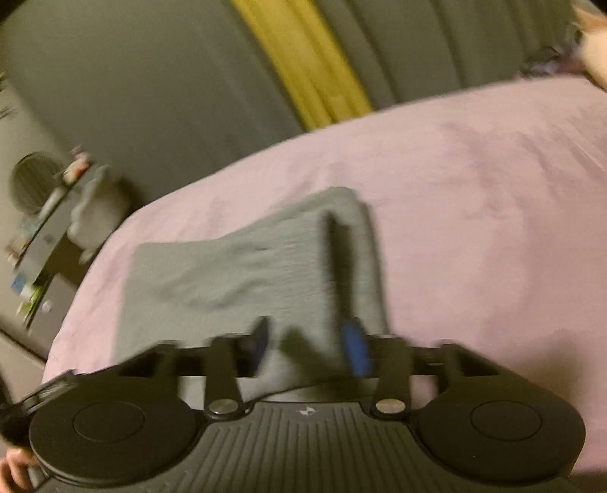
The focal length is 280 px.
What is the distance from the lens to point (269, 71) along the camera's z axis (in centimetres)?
94.7

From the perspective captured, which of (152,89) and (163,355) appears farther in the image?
(152,89)

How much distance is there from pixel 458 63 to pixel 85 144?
7.053 feet

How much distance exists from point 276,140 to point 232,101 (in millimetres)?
271

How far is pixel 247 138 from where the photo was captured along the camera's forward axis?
1.219m

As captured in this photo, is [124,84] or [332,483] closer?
[332,483]

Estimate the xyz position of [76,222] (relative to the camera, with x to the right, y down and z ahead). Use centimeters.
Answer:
(-127.1, -17.5, 118.8)

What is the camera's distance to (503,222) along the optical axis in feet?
0.702

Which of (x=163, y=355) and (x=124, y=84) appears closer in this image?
(x=163, y=355)

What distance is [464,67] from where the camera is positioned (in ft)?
2.669

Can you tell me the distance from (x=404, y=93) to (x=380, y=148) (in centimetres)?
83.7

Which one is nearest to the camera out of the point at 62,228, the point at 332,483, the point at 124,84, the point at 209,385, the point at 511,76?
the point at 332,483

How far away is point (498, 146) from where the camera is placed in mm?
273

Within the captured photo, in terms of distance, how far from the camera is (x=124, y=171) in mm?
1526

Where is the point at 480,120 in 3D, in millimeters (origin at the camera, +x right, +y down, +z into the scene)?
(252, -192, 316)

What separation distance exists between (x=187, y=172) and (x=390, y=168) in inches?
54.74

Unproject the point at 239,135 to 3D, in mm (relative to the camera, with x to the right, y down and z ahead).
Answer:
(-300, -549, 1211)

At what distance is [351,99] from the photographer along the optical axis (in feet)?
3.207

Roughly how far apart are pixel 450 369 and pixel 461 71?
1228 mm

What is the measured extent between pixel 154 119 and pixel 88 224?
691mm

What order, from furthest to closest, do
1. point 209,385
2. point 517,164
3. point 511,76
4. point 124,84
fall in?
point 124,84, point 511,76, point 517,164, point 209,385

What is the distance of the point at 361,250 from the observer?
0.228 m

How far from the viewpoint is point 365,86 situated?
3.134 ft
